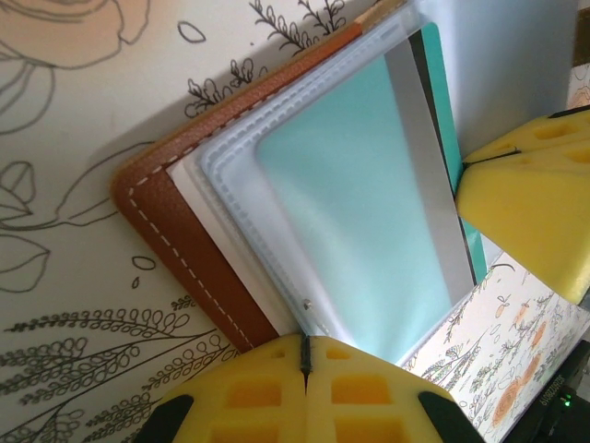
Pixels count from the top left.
Distance from the spot at (361, 249) to the spot at (485, 187)?
(a) 23cm
(b) 13cm
(c) 7cm
(d) 4cm
-> d
Not the pixel distance, the real one: how far is the spot at (186, 79) from the teal-green credit card seen at (359, 185)? A rough figure will do.
-> 4cm
What depth would a depth sensor at the camera report for the teal-green credit card seen at (359, 185)?
(a) 8cm
(b) 28cm
(c) 50cm
(d) 15cm
-> a
Which one is deeper in the image, the spot at (269, 31) or the spot at (485, 187)?
(a) the spot at (269, 31)
(b) the spot at (485, 187)
-> b
Depth to the spot at (361, 249), please.
(a) 9cm
(b) 6cm
-> a
Camera distance of the spot at (536, 101)?
(a) 55cm
(b) 27cm
(c) 111cm
(d) 13cm
-> d
In this photo, does the spot at (187, 195) lie less than 3cm from the point the shot was taken from?
(a) Yes
(b) No
-> b
depth from camera for the spot at (186, 79)
(a) 12cm
(b) 3cm
(c) 6cm
(d) 25cm
-> c
